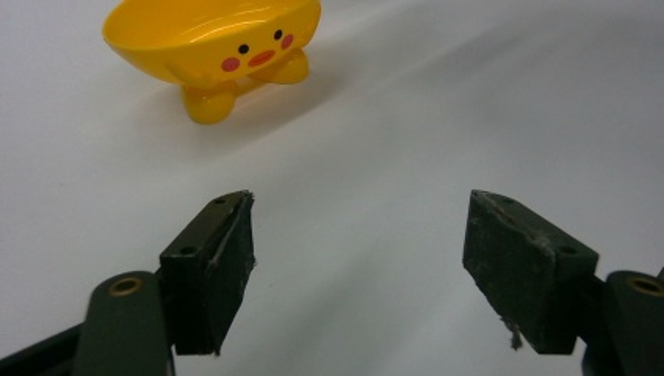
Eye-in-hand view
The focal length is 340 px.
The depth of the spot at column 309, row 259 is 16.6 cm.
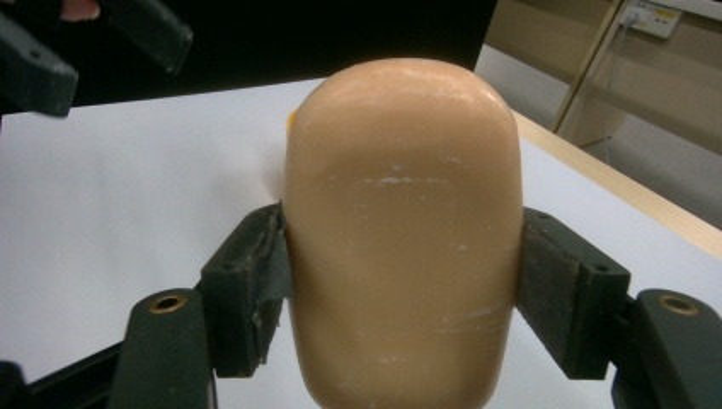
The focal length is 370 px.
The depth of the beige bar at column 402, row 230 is 7.8 cm.
